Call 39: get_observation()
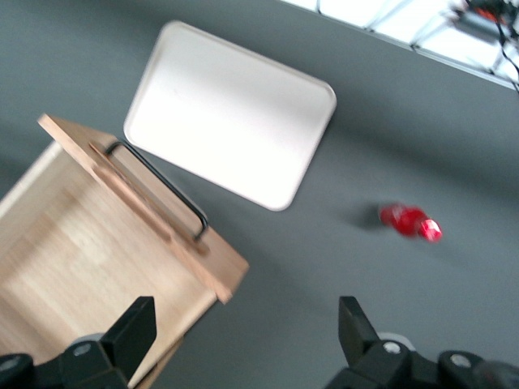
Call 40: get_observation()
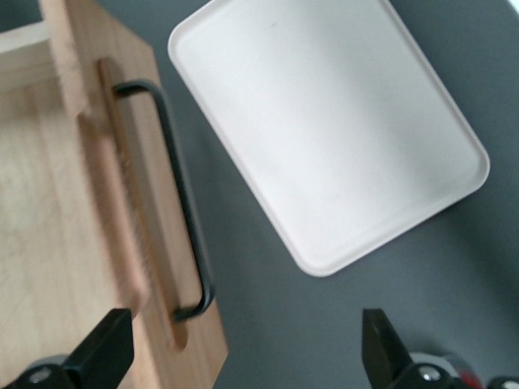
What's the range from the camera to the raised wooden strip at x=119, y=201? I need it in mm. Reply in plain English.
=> I'd estimate 245 millimetres.
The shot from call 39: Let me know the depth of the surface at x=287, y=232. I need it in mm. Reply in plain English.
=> About 647 millimetres from the camera.
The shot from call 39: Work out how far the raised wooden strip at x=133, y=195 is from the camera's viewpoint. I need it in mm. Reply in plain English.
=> Its depth is about 368 millimetres.
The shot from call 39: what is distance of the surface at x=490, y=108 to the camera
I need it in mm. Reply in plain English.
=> It's about 599 millimetres away.
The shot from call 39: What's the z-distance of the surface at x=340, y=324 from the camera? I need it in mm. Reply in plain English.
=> Its depth is about 133 millimetres.
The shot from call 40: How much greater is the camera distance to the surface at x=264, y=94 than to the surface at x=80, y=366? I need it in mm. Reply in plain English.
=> Around 406 millimetres, I think.
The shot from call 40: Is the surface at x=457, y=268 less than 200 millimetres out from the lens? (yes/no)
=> No
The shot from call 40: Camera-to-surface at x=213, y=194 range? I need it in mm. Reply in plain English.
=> Roughly 536 millimetres from the viewpoint.
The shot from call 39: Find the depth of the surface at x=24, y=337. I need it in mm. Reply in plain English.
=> That's 480 millimetres.
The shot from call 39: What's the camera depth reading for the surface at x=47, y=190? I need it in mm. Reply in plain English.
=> 441 millimetres, roughly.
